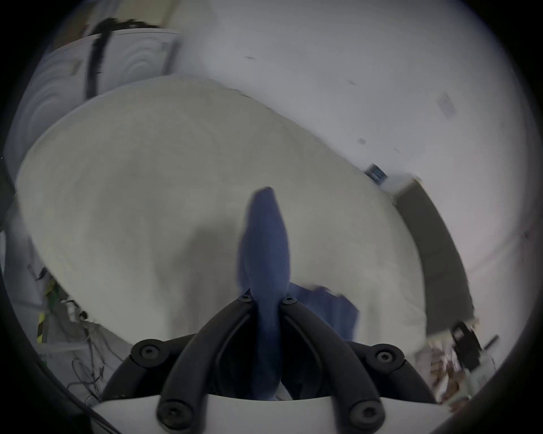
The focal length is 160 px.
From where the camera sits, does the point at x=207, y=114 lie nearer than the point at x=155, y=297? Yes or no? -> No
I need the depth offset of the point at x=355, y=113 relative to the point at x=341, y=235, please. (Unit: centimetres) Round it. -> The point at x=355, y=113 is 38 centimeters farther back.
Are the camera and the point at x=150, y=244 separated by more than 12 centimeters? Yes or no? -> Yes
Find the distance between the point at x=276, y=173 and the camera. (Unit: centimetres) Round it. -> It's 47 centimeters away.
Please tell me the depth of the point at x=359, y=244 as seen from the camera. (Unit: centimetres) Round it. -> 49 centimeters or so.
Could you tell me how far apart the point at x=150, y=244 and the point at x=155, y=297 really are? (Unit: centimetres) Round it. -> Around 8 centimeters, point to point.
